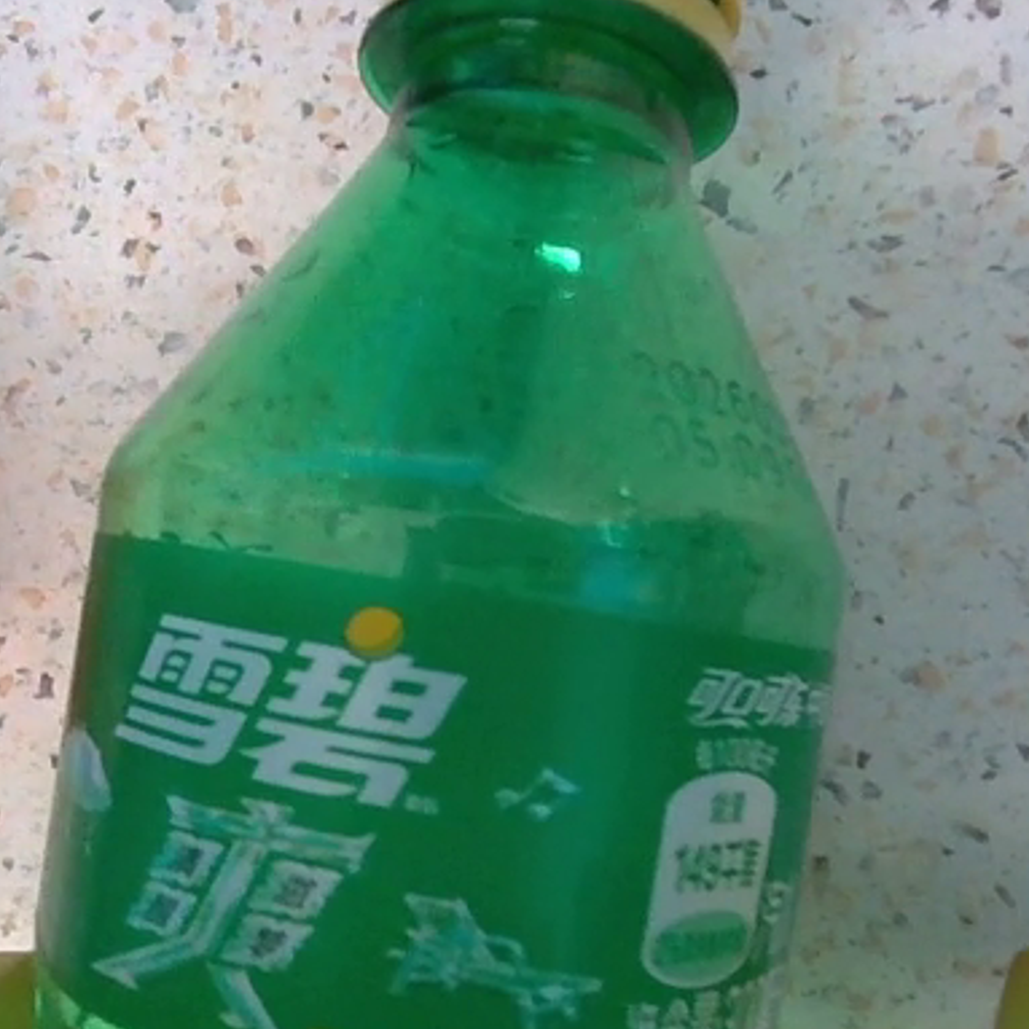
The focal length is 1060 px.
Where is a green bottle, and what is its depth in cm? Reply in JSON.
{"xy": [466, 592], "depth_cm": 6.9}
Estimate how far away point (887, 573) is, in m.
0.114
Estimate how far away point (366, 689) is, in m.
0.068
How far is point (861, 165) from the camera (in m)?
0.115
